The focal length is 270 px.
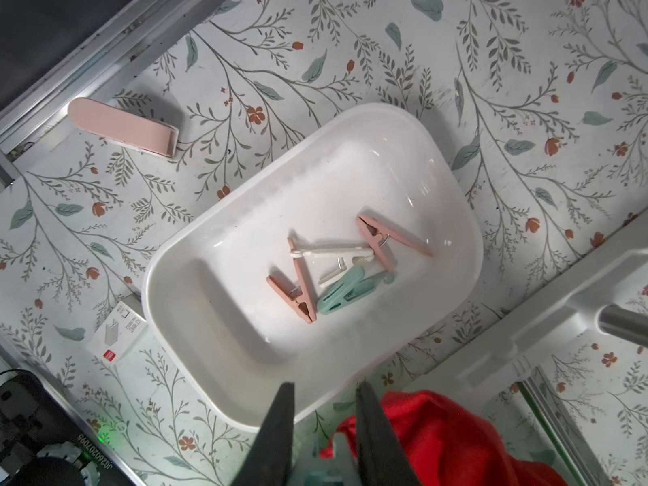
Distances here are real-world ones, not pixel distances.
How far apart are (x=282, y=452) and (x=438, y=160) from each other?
0.19 meters

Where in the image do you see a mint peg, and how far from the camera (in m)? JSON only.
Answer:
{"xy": [343, 292], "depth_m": 0.249}

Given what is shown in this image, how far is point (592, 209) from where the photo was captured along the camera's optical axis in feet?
0.91

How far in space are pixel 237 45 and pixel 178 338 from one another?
0.24m

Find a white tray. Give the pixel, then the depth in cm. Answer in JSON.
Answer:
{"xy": [196, 273], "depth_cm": 25.1}

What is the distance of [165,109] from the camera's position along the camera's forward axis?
242 millimetres

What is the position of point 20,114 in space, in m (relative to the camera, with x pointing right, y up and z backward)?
(-0.282, 0.113, -0.253)

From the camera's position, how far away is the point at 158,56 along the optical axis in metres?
0.24

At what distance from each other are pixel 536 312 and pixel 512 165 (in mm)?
134

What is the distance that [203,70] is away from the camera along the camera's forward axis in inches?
9.47

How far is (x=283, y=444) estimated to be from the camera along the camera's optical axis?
6.8 cm

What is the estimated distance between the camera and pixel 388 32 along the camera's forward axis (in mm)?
247

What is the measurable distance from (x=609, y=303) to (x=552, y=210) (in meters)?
0.09

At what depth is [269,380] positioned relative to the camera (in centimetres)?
25.8

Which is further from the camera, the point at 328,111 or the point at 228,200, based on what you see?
the point at 328,111

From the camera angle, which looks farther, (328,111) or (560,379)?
(560,379)

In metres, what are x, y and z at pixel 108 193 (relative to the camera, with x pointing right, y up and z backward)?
(-0.195, 0.042, -0.246)

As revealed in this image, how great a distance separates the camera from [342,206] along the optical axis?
0.26m

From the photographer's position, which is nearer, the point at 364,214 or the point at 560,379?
the point at 364,214
